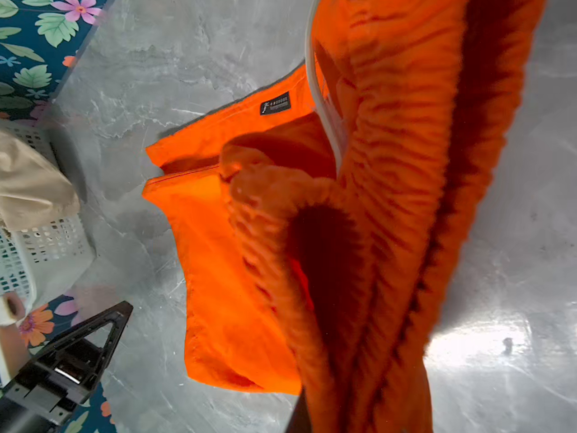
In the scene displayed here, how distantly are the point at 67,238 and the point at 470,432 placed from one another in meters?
0.691

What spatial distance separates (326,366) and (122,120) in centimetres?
54.1

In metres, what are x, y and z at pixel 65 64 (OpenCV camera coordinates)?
(-0.395, -0.260, 0.627)

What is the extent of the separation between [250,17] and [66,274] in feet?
1.810

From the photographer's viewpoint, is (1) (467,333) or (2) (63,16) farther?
(2) (63,16)

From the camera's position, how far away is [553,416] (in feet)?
0.640

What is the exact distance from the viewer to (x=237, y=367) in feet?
1.138

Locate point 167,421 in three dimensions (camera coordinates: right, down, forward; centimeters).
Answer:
(-21.2, 34.9, 60.5)

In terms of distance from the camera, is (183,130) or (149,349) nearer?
(183,130)

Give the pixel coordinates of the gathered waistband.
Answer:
[404,137]

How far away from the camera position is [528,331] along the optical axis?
0.197 meters

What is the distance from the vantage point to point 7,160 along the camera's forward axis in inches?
22.62

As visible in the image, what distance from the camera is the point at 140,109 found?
47.4 cm

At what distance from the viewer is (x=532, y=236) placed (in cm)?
18.6

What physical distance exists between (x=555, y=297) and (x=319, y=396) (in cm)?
21.5

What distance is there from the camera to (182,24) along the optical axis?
15.10 inches

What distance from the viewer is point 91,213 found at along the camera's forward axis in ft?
2.119
